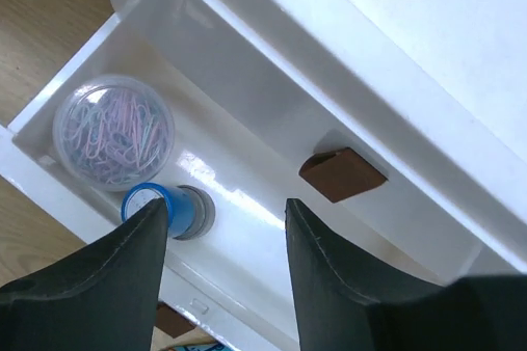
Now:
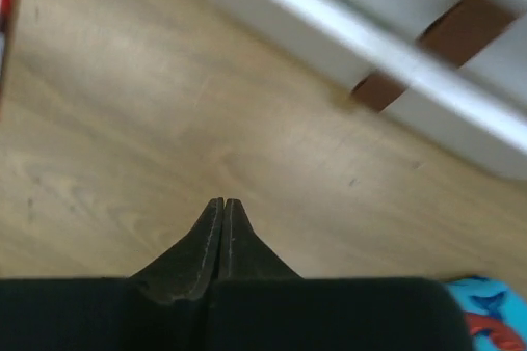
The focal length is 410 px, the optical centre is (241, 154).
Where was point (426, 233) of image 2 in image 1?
hidden
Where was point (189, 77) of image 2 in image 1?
hidden
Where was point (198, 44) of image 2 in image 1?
hidden
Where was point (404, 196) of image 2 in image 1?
hidden
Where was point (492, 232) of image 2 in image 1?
hidden
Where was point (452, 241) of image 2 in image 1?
hidden
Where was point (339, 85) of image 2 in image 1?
hidden
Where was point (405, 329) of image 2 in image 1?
on the gripper
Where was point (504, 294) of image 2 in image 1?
hidden
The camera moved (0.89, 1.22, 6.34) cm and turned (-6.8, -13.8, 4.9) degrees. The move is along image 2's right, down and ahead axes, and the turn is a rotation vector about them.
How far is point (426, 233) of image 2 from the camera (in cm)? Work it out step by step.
Match in image 1: hidden, so can't triangulate
Estimated depth ~ 28.6 cm
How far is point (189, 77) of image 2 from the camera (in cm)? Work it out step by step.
Match in image 1: hidden, so can't triangulate
Estimated depth ~ 28.1 cm
